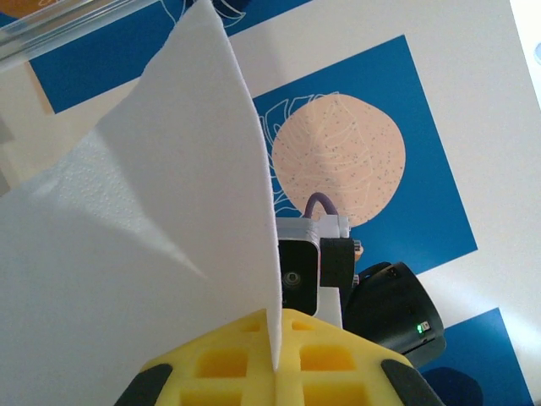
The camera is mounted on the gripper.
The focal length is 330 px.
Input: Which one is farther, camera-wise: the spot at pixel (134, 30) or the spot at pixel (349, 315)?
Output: the spot at pixel (134, 30)
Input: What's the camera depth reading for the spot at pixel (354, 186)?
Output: roughly 60.5 cm
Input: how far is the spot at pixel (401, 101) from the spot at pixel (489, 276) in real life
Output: roughly 37.4 cm
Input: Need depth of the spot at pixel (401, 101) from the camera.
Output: roughly 58.7 cm
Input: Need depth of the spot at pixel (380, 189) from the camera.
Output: roughly 60.7 cm
